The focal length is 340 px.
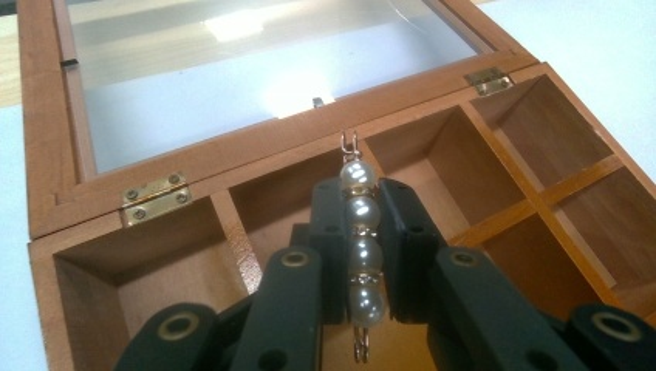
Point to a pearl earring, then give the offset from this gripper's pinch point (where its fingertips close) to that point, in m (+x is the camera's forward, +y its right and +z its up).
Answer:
(359, 238), offset (-0.024, -0.002, -0.008)

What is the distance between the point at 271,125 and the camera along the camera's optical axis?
0.153 m

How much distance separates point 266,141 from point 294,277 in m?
0.093

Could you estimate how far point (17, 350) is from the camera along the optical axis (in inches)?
5.72

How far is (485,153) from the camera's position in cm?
16.5

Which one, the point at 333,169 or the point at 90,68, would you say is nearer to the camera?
the point at 333,169

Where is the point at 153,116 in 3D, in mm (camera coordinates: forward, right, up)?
(198, -102, 41)

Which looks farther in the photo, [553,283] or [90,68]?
[90,68]

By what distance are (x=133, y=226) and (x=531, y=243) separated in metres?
0.174

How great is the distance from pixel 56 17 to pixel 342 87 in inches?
6.63

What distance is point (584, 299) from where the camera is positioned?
0.145 metres

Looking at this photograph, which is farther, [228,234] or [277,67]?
[277,67]

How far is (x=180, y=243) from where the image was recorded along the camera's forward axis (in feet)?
0.511

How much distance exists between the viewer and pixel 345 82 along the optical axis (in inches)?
8.98

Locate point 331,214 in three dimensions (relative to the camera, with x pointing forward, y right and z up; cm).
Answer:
(8.5, 0.1, -0.7)

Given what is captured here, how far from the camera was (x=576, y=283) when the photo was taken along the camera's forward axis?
145 mm

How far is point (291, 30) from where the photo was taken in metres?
0.244

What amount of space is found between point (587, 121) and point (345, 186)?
0.519 ft
